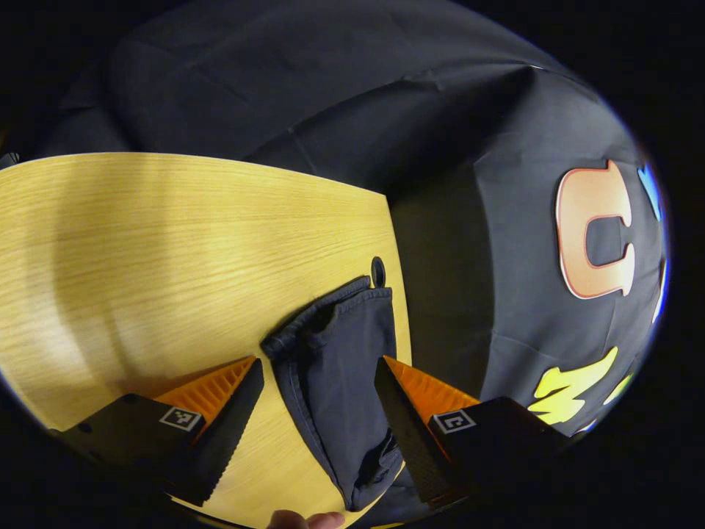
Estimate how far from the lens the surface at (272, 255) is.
Estimated at 16.8 cm.
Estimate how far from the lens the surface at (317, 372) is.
Estimated at 16.5 cm.
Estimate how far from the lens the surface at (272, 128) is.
Estimated at 39.0 cm.
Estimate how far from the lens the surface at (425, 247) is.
Estimated at 43.2 cm.
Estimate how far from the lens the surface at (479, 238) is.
Estimated at 36.3 cm.
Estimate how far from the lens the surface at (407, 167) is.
Estimated at 41.4 cm.
